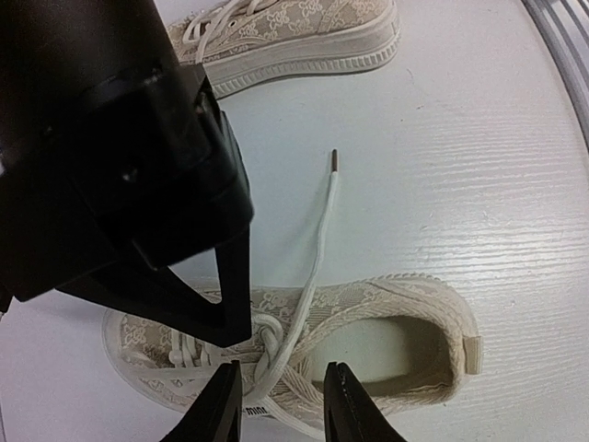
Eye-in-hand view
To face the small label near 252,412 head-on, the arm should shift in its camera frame down.
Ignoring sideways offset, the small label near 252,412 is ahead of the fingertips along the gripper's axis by 1.7 cm.
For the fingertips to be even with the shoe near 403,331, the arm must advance 4.5 cm.
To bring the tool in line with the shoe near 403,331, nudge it right.
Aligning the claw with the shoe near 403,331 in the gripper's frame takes 6.0 cm right and 3.0 cm down.
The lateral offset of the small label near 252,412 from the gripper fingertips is 1.7 cm left.
